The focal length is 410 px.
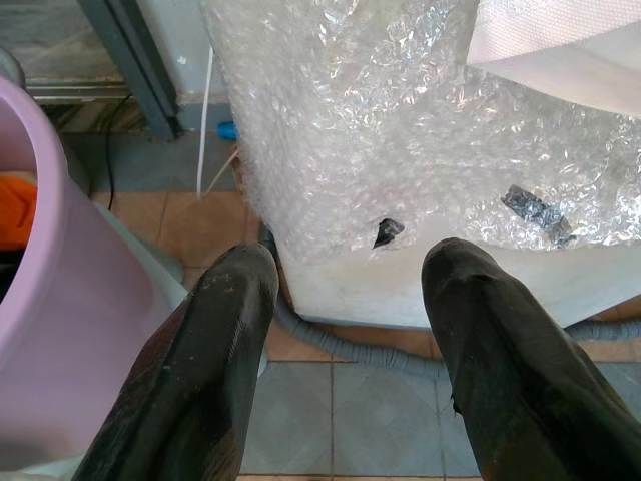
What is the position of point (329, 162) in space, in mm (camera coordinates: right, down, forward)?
(3, -48, 250)

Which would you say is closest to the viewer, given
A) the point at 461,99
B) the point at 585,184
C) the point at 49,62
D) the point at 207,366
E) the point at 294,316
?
the point at 207,366

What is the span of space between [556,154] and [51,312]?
0.301m

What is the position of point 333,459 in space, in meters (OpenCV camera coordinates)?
(0.015, 0.390, 0.727)

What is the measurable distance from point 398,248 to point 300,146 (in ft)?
0.373

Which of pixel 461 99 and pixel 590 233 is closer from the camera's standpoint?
pixel 461 99

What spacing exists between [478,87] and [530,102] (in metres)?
0.024

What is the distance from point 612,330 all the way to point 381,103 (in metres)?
0.821

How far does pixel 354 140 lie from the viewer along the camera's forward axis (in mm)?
232

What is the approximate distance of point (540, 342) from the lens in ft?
0.203

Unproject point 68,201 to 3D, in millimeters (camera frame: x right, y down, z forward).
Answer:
(-166, -25, 263)

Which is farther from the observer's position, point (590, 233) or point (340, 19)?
point (590, 233)

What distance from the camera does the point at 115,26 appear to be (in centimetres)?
75.7

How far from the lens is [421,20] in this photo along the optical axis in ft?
0.570

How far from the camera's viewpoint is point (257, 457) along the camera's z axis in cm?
72.9

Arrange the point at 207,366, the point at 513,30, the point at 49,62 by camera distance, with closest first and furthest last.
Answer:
the point at 207,366, the point at 513,30, the point at 49,62

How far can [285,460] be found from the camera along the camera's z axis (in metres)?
0.727

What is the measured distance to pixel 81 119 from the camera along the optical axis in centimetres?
99.7

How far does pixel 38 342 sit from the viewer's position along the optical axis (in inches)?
9.47

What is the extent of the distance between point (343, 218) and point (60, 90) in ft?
3.493

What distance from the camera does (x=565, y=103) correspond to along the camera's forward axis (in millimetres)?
182

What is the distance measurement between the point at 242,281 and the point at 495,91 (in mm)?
153

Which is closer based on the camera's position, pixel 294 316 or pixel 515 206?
pixel 515 206
